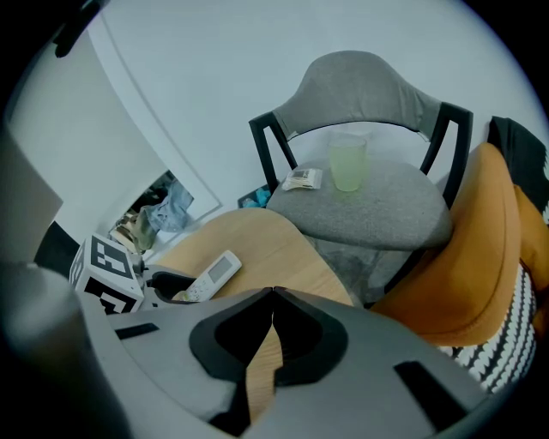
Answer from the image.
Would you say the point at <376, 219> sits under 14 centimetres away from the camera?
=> No.
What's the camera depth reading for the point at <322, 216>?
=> Around 24.1 centimetres.
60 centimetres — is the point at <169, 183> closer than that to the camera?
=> No.
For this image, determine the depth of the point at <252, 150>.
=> Around 67.2 centimetres.
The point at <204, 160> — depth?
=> Around 60.4 centimetres.
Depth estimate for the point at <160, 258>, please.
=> Around 35.0 centimetres.
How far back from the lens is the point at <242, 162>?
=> Around 69.0 centimetres.
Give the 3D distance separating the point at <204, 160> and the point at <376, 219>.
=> Around 75.5 centimetres.
